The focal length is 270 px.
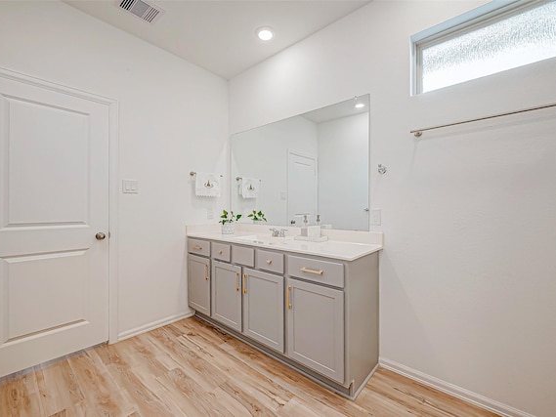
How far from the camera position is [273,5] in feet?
6.52

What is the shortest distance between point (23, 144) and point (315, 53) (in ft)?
7.46

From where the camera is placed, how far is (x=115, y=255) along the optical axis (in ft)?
7.23

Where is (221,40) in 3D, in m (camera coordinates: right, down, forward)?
(-0.51, -1.51, 2.38)

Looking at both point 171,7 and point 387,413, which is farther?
point 171,7

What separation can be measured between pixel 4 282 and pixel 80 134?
1.12 meters

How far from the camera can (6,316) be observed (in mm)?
1708

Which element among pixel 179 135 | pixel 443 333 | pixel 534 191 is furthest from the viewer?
pixel 179 135

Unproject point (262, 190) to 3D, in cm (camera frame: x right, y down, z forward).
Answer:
(-17, -19, 284)

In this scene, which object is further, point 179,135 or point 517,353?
point 179,135

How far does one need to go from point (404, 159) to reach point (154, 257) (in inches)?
88.1

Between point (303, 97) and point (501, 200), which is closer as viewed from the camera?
point (501, 200)

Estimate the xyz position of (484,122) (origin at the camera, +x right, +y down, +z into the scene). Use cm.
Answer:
(116, -48, 152)

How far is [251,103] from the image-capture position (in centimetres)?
284

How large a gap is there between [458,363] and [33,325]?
109 inches

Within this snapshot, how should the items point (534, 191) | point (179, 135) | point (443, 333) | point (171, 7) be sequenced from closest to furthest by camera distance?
point (534, 191), point (443, 333), point (171, 7), point (179, 135)

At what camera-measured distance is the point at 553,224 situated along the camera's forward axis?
1344 mm

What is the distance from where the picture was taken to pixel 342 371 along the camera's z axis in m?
1.55

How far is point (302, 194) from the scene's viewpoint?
2436mm

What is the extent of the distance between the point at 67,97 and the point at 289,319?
2.28m

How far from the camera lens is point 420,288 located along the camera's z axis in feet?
5.72

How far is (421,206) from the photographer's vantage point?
5.72 feet

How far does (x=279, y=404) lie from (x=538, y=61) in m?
2.30
